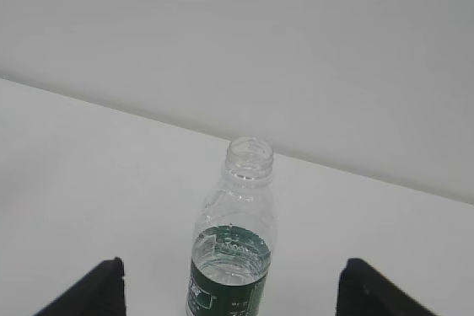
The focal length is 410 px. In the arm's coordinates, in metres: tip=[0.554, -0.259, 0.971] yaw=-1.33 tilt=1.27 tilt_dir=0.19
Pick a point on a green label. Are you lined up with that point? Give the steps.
Green label: at (221, 307)
Where the gripper would land, going straight down: below the image
Error right in the image: about 0.021 m
Error up in the image: about 0.092 m
Image right, in the arm's axes = (cos(yaw), sin(yaw)) = (cos(-1.33), sin(-1.33)) = (0.238, -0.971)
Image up, in the arm's axes = (-sin(yaw), cos(yaw)) = (0.971, 0.238)
Move = error right * image right + error up * image up = 0.021 * (0.238, -0.971) + 0.092 * (0.971, 0.238) = (0.094, 0.002) m
Goal = tip + move = (0.554, -0.259) + (0.094, 0.002) = (0.648, -0.257) m
Distance to move = sqrt(0.094^2 + 0.002^2) = 0.094 m
Lined up (within 0.02 m)? 0.094 >= 0.02, so no
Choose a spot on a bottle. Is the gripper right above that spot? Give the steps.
Bottle: at (234, 236)
Where the gripper would land, going straight down: below the image
Error right in the image: about 0.023 m
Error up in the image: about 0.109 m
Image right, in the arm's axes = (cos(yaw), sin(yaw)) = (cos(-1.33), sin(-1.33)) = (0.238, -0.971)
Image up, in the arm's axes = (-sin(yaw), cos(yaw)) = (0.971, 0.238)
Move = error right * image right + error up * image up = 0.023 * (0.238, -0.971) + 0.109 * (0.971, 0.238) = (0.111, 0.004) m
Goal = tip + move = (0.554, -0.259) + (0.111, 0.004) = (0.665, -0.255) m
Distance to move = sqrt(0.111^2 + 0.004^2) = 0.111 m
Lined up (within 0.02 m)? 0.111 >= 0.02, so no
